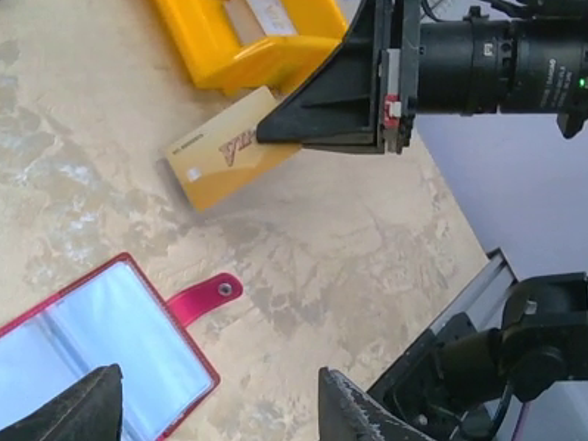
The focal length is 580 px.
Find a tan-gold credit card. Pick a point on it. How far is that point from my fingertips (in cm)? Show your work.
Where the fingertips would meet: pixel (217, 378), depth ≈ 14.8 cm
Tan-gold credit card: pixel (215, 160), depth ≈ 39.1 cm
Forward = object depth − fingertip depth = 39.1 − 14.8 = 24.3 cm
Right of the fingertips ≈ -1.5 cm
Down from the fingertips ≈ -10.8 cm
Straight-line distance = √(forward² + right² + down²) = √(24.3² + (-1.5)² + (-10.8)²) = 26.6 cm
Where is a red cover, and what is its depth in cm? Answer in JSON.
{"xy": [215, 292], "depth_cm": 37.3}
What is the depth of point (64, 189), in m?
0.353
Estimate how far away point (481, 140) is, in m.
0.737
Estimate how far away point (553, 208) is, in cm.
71.8
